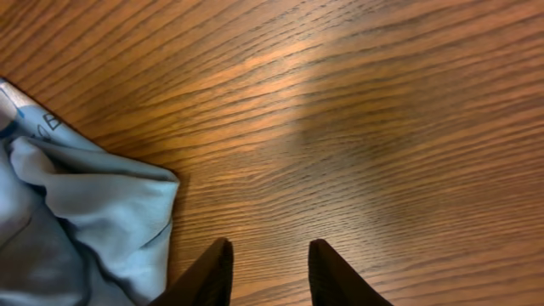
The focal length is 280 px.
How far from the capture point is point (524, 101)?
0.15 meters

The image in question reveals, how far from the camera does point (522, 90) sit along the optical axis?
145mm

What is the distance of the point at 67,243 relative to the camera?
193 mm

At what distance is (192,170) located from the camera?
0.670 feet

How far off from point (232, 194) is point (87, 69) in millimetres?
137

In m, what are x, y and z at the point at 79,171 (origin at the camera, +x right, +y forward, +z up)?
(-0.148, 0.212, -0.015)

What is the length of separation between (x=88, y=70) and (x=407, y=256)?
0.26 metres

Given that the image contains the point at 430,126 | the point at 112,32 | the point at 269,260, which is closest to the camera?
the point at 430,126

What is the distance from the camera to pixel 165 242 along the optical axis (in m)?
0.20

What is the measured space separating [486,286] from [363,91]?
0.520 ft

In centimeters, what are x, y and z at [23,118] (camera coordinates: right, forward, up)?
(-19.5, 21.7, 2.6)

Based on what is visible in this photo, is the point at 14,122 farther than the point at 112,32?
Yes

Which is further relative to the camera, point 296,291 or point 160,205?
point 296,291

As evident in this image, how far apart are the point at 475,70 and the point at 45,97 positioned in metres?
0.29

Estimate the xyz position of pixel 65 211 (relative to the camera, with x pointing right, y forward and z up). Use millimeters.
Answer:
(-136, 181, -39)

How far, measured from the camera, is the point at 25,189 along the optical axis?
189 mm

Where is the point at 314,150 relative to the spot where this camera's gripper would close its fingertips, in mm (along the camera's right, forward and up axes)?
(29, 85, 36)

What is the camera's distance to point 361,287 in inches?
2.37

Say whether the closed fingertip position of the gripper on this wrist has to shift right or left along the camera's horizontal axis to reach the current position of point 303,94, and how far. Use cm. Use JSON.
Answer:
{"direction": "right", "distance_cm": 2.1}

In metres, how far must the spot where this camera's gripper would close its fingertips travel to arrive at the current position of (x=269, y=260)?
0.13

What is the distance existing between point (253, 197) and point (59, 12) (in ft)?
0.61

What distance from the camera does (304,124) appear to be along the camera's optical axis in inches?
6.92

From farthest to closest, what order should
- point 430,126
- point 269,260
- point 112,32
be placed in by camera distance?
point 269,260
point 112,32
point 430,126

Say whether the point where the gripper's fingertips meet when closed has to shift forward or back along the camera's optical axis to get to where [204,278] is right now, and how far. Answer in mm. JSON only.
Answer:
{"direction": "back", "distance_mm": 30}

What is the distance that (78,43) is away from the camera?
0.19 metres

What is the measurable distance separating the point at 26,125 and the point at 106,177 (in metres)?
0.09

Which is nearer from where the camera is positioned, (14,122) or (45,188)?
(45,188)
